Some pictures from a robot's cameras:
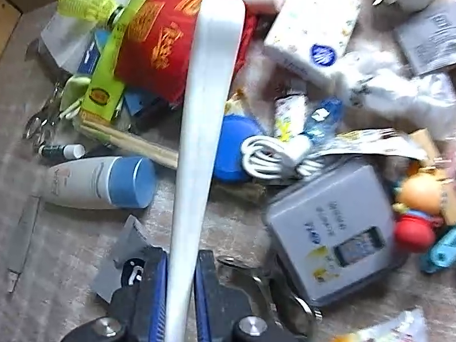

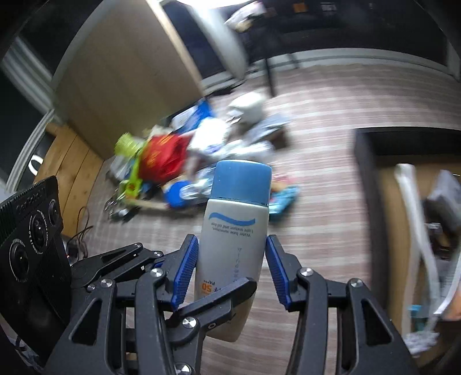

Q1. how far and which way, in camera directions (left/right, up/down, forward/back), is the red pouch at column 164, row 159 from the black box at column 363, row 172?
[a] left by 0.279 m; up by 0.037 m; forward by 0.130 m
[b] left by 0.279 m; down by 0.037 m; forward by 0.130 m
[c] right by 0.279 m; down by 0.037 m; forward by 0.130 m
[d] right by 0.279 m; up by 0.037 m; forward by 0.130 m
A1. a

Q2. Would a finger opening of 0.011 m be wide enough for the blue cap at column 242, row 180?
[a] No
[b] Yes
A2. a

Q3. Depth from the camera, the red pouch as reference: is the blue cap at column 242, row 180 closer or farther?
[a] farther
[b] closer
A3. b

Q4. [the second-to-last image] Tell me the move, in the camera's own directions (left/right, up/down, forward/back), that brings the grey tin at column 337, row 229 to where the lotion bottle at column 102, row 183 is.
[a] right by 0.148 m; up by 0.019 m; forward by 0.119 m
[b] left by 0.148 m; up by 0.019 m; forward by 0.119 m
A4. b

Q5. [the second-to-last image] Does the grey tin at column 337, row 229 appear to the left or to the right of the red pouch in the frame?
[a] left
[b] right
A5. b

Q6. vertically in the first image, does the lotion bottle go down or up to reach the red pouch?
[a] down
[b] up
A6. b

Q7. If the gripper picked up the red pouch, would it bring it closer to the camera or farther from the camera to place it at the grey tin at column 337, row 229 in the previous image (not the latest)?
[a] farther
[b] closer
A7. b

